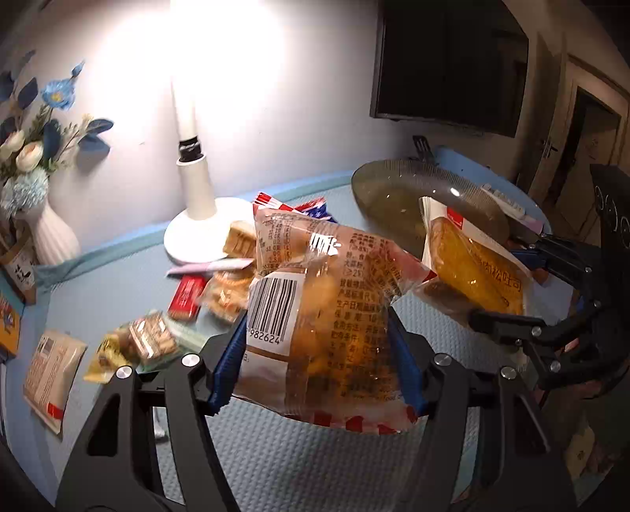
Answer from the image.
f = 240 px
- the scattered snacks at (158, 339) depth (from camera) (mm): 194
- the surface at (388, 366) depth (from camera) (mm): 90
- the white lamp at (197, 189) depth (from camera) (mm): 318
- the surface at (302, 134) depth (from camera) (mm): 444
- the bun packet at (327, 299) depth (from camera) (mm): 93
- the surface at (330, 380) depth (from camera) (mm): 86
